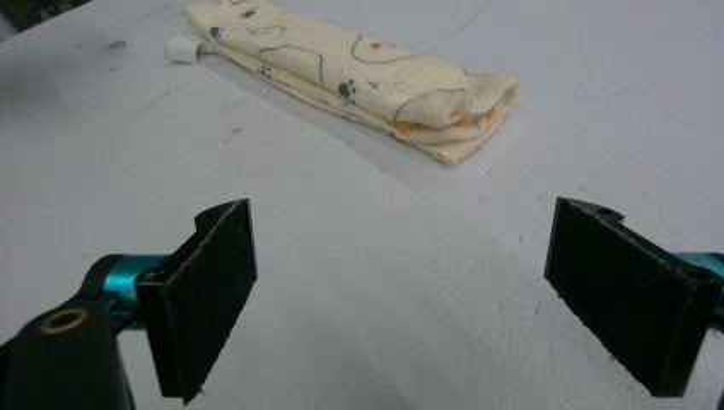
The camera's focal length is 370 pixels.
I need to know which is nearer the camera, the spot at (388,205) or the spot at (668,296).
Should be the spot at (668,296).
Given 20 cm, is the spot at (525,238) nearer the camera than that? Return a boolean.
True
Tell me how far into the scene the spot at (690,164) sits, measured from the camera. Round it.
I'd estimate 17 cm.
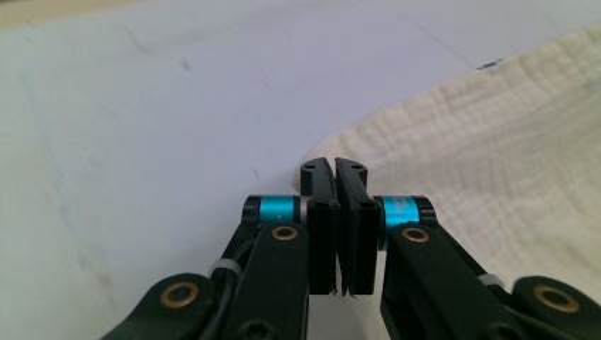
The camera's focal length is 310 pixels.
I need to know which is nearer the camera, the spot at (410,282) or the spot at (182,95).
Should be the spot at (410,282).
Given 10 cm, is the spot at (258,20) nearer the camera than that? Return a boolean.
False
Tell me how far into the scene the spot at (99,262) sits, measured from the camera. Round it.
I'd estimate 14 cm.
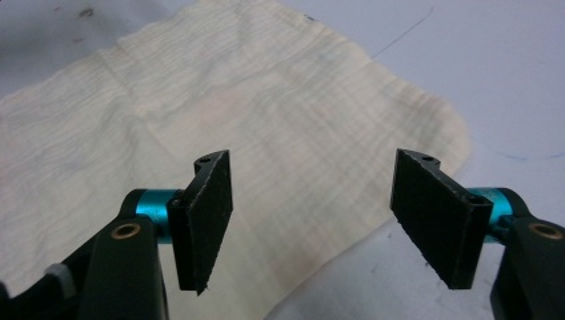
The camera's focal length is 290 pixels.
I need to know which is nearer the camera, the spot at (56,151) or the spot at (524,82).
Should be the spot at (524,82).
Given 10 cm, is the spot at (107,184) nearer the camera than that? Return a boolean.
False
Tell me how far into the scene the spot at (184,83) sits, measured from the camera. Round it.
I'd estimate 23 cm.
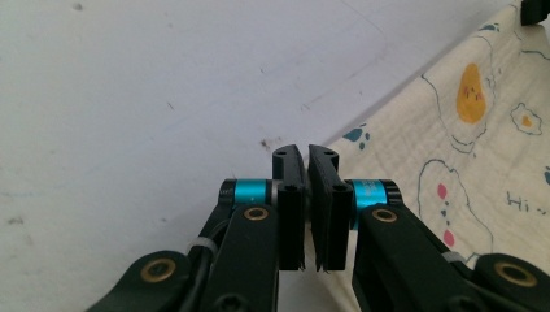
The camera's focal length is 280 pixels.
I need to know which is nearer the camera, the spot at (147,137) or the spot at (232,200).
Should be the spot at (232,200).
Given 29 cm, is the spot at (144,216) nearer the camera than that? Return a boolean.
True
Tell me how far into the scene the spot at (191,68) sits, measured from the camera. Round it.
I'd estimate 18 cm.
